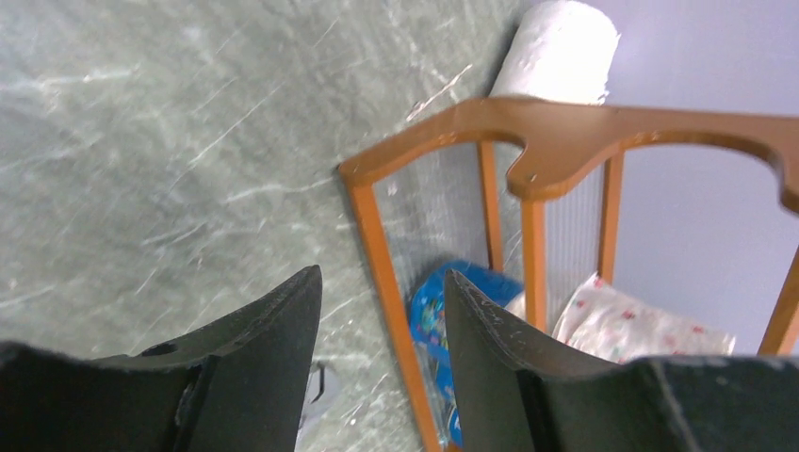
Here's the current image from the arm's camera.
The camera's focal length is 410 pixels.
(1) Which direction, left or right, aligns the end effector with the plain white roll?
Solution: It's right for the plain white roll.
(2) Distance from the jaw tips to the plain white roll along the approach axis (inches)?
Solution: 10.9 in along the approach axis.
